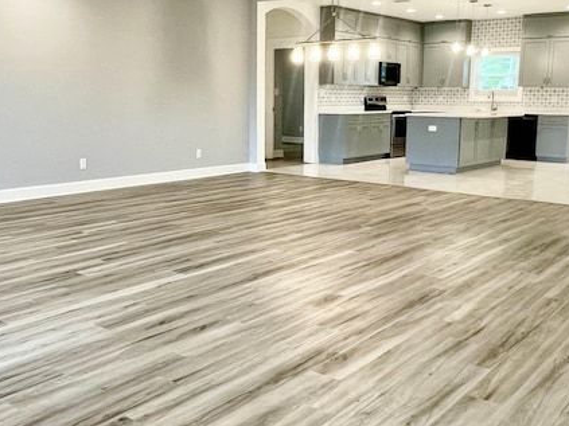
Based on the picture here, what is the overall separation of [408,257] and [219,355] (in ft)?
7.18

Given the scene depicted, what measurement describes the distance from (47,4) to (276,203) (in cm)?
348

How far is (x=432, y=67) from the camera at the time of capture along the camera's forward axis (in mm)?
12856

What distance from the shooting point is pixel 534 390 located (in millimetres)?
2591

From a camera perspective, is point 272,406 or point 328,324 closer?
point 272,406

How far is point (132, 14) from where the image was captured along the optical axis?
781 cm

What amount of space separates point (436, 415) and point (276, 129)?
10.3 m

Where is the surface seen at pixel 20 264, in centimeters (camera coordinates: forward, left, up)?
(433, 187, -36)

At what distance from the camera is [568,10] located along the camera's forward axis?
11066 mm

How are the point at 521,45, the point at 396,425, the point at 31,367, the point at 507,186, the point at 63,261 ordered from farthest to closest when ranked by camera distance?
the point at 521,45
the point at 507,186
the point at 63,261
the point at 31,367
the point at 396,425

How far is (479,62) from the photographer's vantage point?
12723 mm

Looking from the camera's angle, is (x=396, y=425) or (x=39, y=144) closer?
(x=396, y=425)

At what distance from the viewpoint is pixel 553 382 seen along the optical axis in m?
2.67

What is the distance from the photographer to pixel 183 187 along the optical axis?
8063 millimetres

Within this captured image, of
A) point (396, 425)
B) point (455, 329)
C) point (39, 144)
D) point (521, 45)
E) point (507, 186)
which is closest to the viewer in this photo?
point (396, 425)

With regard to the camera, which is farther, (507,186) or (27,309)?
(507,186)

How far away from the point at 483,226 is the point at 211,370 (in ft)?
12.5

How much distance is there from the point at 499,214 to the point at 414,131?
3851 mm

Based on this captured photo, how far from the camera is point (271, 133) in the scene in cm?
1151

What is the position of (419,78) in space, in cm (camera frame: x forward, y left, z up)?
(1301, -285, 286)

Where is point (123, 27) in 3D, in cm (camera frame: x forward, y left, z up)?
(773, 206, 237)

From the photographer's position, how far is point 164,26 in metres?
8.20

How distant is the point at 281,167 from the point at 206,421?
811cm
